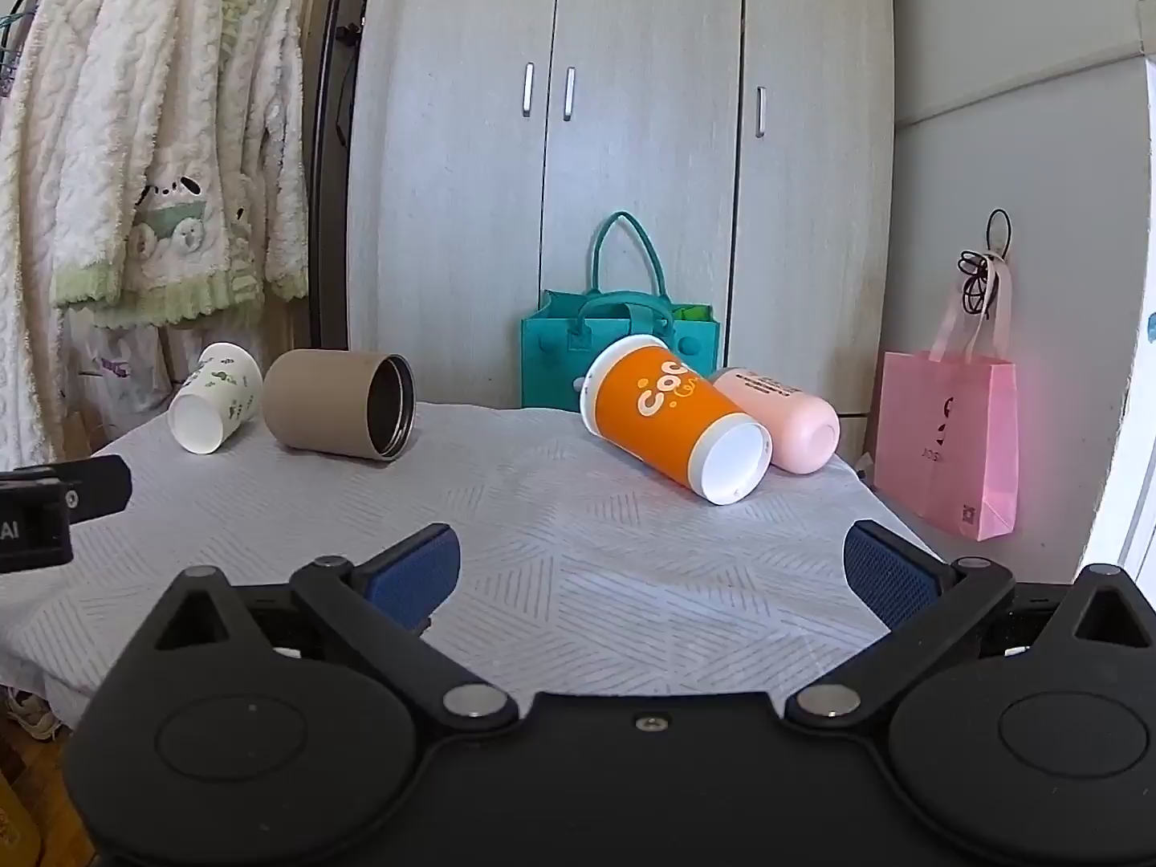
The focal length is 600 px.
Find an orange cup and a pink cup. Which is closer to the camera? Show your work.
Orange cup: at (675, 428), depth: about 38.3 cm
Pink cup: at (782, 418), depth: about 42.2 cm
Compare the depths: 38.3 < 42.2
Closer: orange cup
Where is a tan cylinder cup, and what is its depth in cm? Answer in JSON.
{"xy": [341, 405], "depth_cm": 36.8}
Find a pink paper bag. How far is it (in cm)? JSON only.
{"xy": [949, 445], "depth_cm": 85.6}
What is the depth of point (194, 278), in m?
0.618
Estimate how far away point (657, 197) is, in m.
1.031
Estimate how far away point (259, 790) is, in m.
0.038
